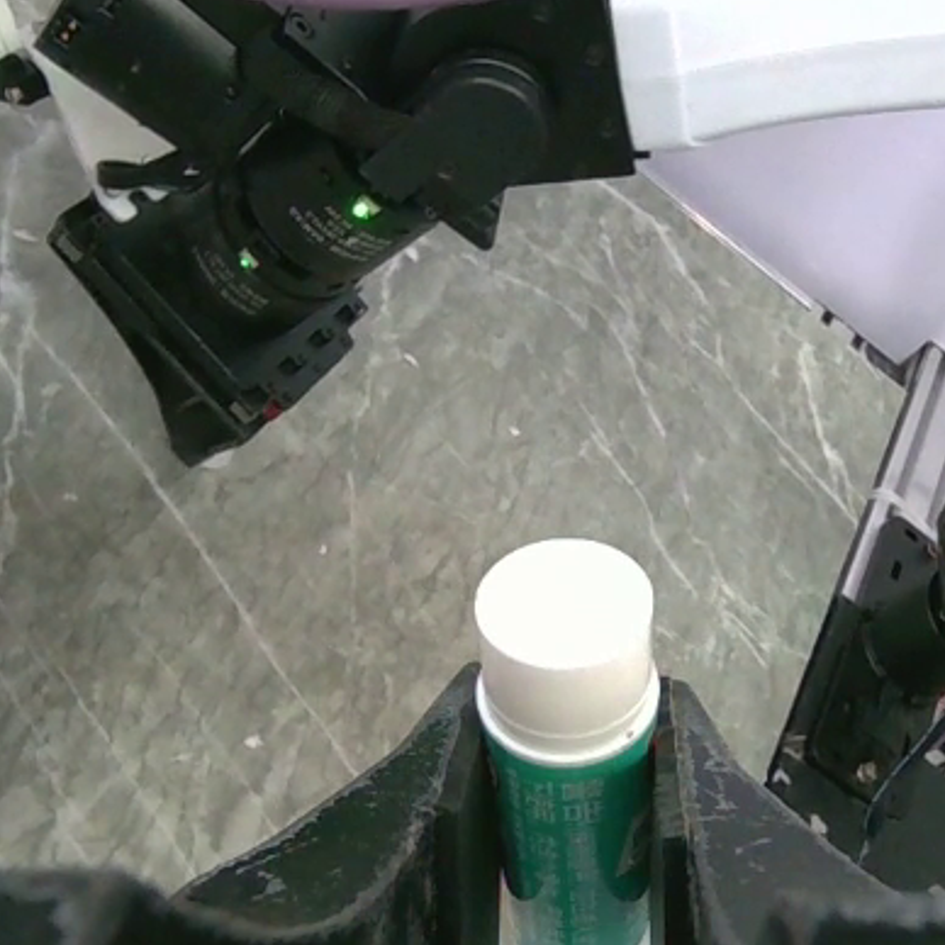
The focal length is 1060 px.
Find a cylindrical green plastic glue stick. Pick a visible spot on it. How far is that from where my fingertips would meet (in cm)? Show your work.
Where the fingertips would meet: pixel (587, 695), depth ≈ 14.9 cm
Cylindrical green plastic glue stick: pixel (566, 600), depth ≈ 10.4 cm
Ahead = object depth − fingertip depth = 10.4 − 14.9 = -4.5 cm
Right of the fingertips ≈ 0.0 cm
Down from the fingertips ≈ -1.5 cm
Distance = √(ahead² + right² + down²) = √((-4.5)² + 0.0² + (-1.5)²) = 4.7 cm
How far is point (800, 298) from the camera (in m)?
0.787
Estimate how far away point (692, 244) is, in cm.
72.7
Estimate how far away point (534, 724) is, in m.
0.104
